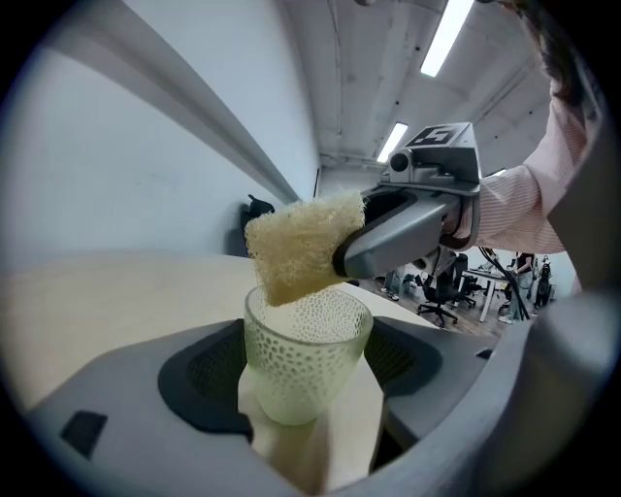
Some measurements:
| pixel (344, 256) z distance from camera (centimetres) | 7.9 |
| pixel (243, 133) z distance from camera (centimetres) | 70.8 |
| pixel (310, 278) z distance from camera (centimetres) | 8.5 |
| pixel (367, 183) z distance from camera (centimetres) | 386.6 |
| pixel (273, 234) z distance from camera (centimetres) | 7.7 |
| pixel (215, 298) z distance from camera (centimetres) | 24.5 |
